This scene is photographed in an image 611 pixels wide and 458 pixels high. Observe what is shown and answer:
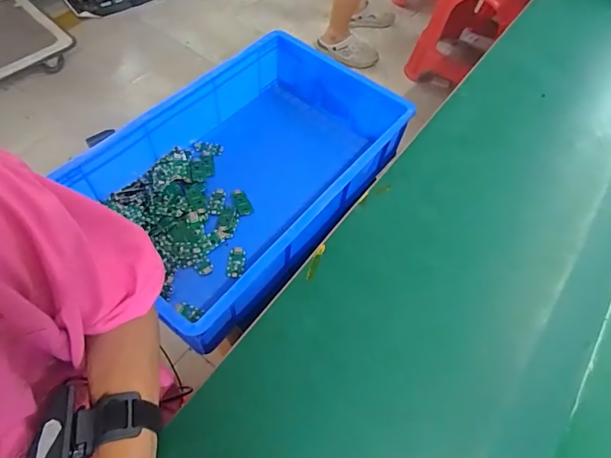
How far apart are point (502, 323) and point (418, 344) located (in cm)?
9.7

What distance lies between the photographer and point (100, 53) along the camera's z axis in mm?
1729

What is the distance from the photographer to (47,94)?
5.026ft

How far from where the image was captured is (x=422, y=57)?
175.2 cm

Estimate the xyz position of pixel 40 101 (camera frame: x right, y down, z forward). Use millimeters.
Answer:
(-945, -454, 1506)

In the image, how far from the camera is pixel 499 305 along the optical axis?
47.6 centimetres

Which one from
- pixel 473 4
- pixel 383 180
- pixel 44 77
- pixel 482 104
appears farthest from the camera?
pixel 473 4

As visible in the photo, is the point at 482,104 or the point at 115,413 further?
the point at 482,104

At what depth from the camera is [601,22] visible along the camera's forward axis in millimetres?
799

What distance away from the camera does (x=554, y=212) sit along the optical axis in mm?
535

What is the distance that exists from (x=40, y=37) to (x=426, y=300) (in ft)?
5.69

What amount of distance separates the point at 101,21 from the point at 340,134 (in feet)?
4.62

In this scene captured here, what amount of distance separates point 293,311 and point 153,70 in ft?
5.03

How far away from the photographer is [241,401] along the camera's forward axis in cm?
40.7

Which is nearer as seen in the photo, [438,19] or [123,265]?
[123,265]

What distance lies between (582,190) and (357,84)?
1.743ft

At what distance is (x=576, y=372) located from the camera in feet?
1.43

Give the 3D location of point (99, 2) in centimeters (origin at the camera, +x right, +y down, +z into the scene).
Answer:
(-91.1, -100.3, 187.1)

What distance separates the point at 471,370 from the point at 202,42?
179.4 cm

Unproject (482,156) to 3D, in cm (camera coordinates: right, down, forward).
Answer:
(24.2, -10.0, 57.8)

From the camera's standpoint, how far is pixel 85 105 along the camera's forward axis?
1.54 m

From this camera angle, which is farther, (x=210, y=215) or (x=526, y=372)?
(x=210, y=215)

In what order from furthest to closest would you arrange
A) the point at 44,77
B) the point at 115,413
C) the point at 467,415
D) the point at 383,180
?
the point at 44,77 → the point at 383,180 → the point at 467,415 → the point at 115,413
